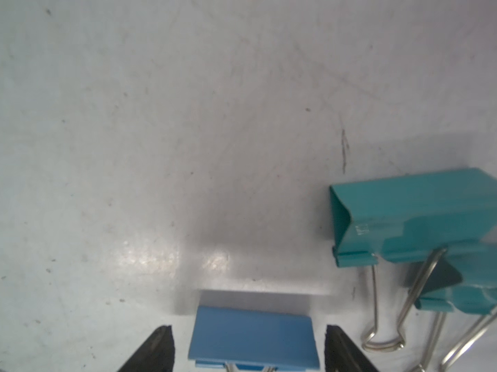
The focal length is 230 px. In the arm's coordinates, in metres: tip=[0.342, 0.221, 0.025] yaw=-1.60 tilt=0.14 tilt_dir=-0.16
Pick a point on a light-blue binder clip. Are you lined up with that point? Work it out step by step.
Light-blue binder clip: at (254, 339)
Spot straight below the gripper: (250, 339)
Error right in the picture: about 0.001 m
Error up in the picture: about 0.001 m
Picture right, in the arm's axes = (cos(yaw), sin(yaw)) = (cos(-1.60), sin(-1.60)) = (-0.029, -1.000)
Picture up, in the arm's axes = (-sin(yaw), cos(yaw)) = (1.000, -0.029)
Move = error right * picture right + error up * picture up = 0.001 * (-0.029, -1.000) + 0.001 * (1.000, -0.029) = (0.001, -0.001) m
New position = tip + move = (0.342, 0.221) + (0.001, -0.001) = (0.343, 0.220) m
Length of the move = sqrt(0.001^2 + (-0.001)^2) = 0.001 m
Lined up (within 0.02 m)? 0.001 < 0.02, so yes
